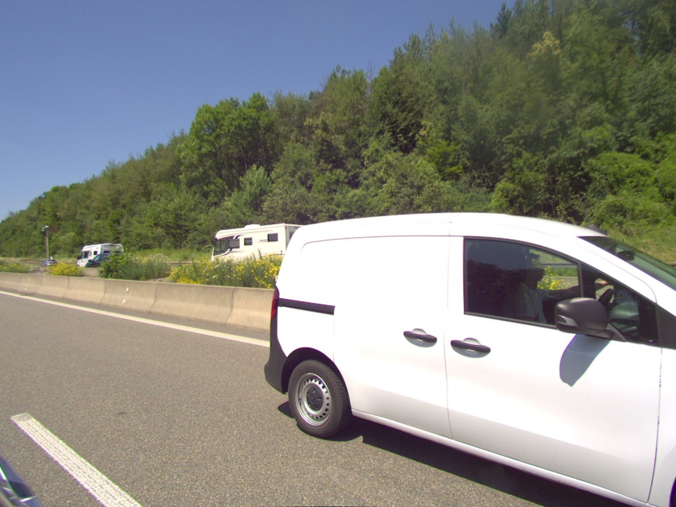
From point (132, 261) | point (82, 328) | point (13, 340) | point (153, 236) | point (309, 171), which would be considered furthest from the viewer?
point (153, 236)

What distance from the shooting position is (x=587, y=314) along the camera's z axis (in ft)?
8.49

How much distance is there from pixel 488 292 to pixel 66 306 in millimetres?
14646

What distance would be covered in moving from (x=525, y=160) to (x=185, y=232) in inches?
2031

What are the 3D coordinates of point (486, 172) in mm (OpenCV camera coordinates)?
(13089, -6989, 37652)

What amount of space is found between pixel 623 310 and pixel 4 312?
14.8 metres

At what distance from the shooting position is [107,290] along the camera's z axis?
44.2 feet

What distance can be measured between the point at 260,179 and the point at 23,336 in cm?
4696

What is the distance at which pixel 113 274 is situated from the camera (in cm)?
1433

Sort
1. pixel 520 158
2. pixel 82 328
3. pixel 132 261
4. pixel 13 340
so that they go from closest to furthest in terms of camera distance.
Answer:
1. pixel 13 340
2. pixel 82 328
3. pixel 132 261
4. pixel 520 158

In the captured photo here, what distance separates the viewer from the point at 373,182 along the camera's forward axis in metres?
42.4

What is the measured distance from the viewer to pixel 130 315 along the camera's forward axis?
1103 cm

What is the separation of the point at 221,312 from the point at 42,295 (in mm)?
12721

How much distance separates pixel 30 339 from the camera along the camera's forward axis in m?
7.85

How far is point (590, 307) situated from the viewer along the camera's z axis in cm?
305

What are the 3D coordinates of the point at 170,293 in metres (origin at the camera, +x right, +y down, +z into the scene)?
(-4.33, 1.00, 10.82)

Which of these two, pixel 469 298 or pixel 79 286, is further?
pixel 79 286

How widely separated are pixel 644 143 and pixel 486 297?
35614 mm

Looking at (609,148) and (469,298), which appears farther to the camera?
(609,148)

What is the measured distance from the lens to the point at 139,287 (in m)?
12.0

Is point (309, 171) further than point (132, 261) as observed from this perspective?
Yes

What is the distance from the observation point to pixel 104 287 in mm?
13611

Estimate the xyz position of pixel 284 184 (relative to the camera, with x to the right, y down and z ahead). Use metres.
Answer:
(-6.85, -8.50, 53.25)
